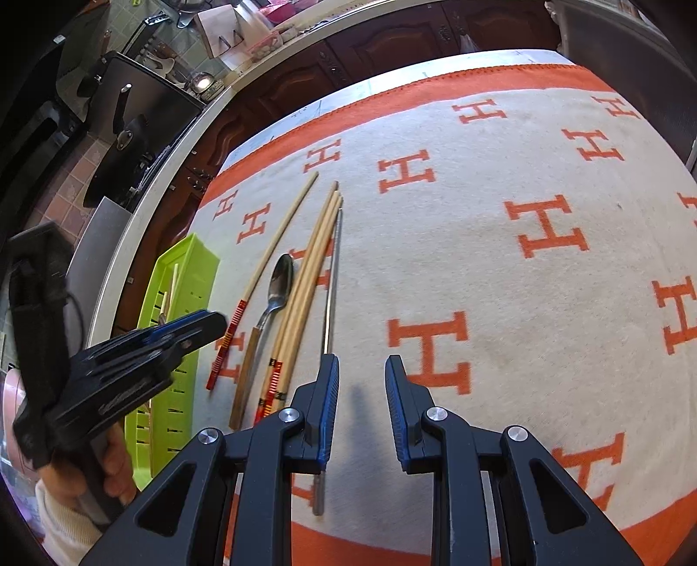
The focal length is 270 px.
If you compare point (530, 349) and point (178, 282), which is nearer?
point (530, 349)

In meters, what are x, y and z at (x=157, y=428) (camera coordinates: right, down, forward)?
(-0.190, 0.120, 0.173)

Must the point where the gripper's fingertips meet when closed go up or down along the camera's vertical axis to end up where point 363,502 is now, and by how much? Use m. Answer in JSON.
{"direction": "down", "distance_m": 0.082}

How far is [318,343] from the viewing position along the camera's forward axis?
17.8 centimetres

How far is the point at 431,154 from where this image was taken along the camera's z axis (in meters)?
0.197

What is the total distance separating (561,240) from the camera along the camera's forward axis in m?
0.127

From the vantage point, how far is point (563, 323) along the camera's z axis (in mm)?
113

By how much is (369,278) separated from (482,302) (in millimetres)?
76

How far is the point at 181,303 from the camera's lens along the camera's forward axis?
0.749ft

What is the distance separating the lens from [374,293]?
17.3 centimetres

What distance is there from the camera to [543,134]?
0.155 m

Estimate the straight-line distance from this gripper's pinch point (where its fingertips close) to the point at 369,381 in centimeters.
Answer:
2.6

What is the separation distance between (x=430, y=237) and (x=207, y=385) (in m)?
0.230

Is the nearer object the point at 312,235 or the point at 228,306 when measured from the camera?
the point at 312,235

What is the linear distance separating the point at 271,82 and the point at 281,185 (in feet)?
2.329

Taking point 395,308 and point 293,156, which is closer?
point 395,308

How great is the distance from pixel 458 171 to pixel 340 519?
0.839 feet

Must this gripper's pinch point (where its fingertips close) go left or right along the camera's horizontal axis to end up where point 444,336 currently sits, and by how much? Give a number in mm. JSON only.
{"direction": "right", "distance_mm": 45}

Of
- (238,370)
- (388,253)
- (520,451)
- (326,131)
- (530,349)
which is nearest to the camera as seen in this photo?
(520,451)

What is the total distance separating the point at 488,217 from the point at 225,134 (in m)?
0.820

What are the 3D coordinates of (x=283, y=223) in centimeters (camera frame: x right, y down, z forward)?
(-7.5, -7.3, 24.4)

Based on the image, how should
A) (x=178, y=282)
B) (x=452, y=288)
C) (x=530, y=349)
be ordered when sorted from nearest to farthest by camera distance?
1. (x=530, y=349)
2. (x=452, y=288)
3. (x=178, y=282)

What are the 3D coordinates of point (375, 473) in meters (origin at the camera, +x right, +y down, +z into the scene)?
(0.008, 0.098, 0.128)

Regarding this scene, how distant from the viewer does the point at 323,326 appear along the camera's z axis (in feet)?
0.582

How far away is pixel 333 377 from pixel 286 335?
0.302ft

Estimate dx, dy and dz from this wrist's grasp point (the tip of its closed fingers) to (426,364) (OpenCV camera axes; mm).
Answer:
(35, -1, 12)

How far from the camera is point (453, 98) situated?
21.8cm
